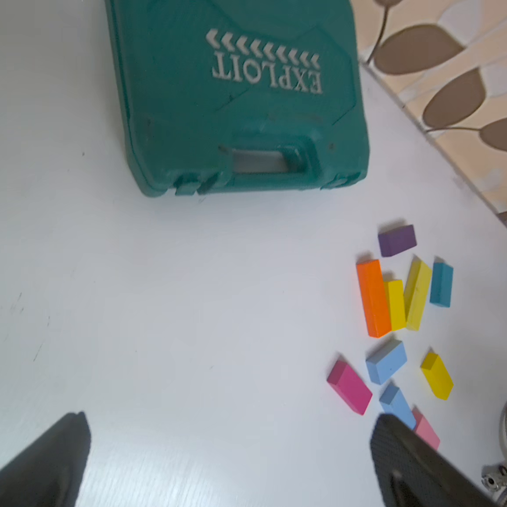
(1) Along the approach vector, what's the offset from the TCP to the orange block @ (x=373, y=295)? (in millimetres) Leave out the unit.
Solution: 245
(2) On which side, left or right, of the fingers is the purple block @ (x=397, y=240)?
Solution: right
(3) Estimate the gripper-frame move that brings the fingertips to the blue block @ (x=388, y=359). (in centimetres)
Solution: right by 19.9, down by 18.3, forward by 21.8
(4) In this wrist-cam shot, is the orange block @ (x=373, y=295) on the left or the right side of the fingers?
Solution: right
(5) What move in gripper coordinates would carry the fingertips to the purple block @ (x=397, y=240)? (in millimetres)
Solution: right by 221, down by 64, forward by 299
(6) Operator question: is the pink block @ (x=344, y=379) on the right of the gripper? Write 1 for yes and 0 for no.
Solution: 1
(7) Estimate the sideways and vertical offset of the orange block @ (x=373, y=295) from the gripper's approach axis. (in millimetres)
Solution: right by 177, down by 110
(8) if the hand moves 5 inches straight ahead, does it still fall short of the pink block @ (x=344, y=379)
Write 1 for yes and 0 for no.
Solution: 1
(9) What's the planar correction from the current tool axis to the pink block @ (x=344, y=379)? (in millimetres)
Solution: right by 129, down by 175
